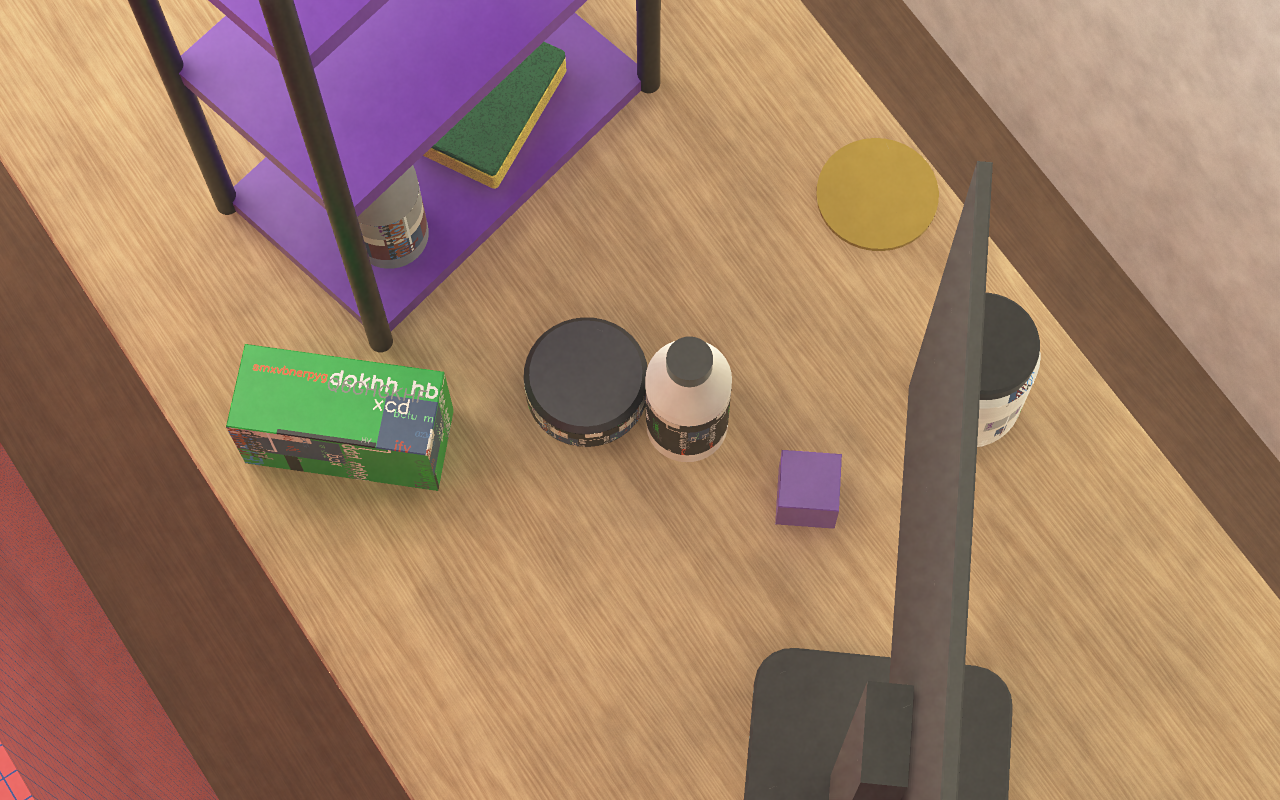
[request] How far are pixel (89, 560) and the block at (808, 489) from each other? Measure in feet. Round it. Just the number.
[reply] 3
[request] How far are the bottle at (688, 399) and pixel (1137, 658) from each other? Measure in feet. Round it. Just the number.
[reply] 1
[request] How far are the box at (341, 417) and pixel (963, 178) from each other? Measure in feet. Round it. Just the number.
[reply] 3
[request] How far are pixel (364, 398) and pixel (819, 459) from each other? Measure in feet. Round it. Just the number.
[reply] 1
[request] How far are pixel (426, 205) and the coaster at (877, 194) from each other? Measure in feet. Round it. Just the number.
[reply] 1
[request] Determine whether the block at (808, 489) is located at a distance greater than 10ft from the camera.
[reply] No.
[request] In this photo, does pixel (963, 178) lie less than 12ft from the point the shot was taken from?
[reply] Yes.
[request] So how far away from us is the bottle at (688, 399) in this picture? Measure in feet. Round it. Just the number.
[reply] 5
